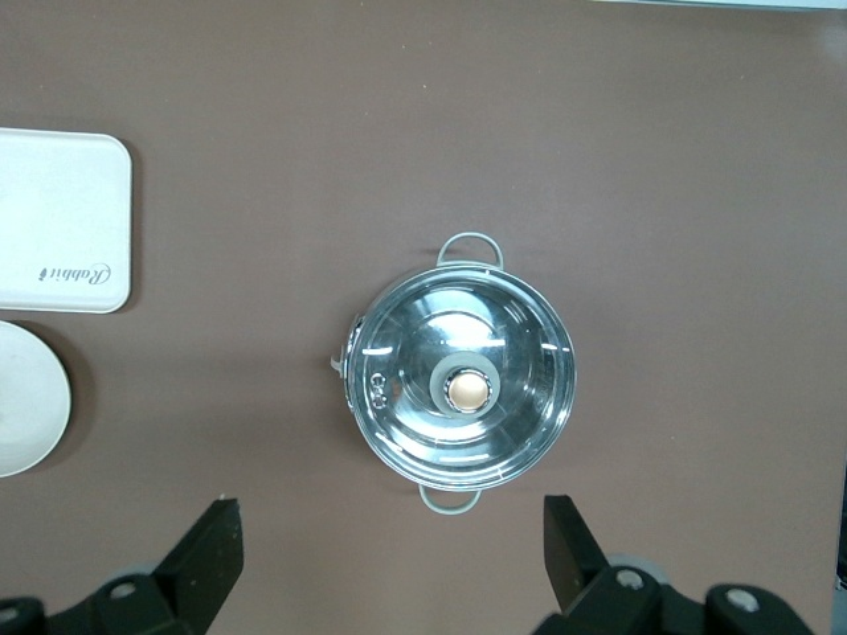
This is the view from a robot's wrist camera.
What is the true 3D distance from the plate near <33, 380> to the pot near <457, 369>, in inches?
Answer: It's about 21.3 in.
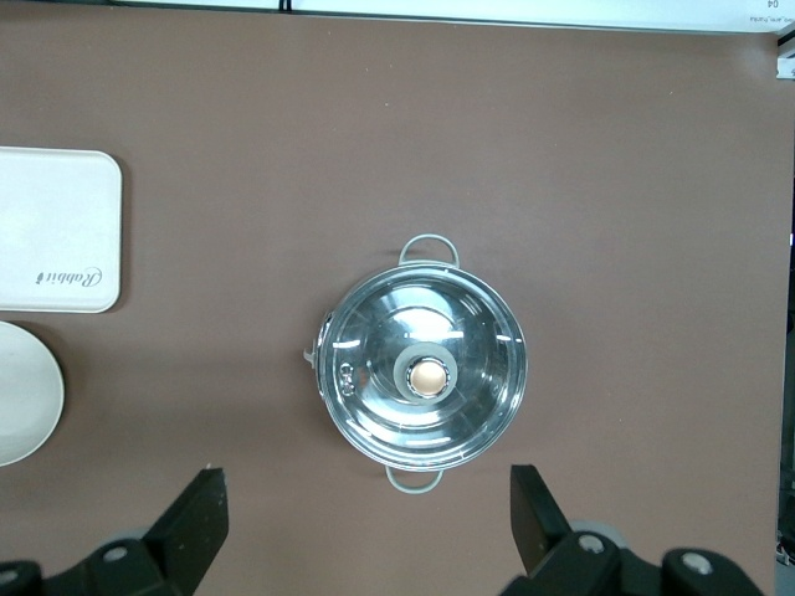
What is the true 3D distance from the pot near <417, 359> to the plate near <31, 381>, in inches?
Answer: It's about 21.2 in.
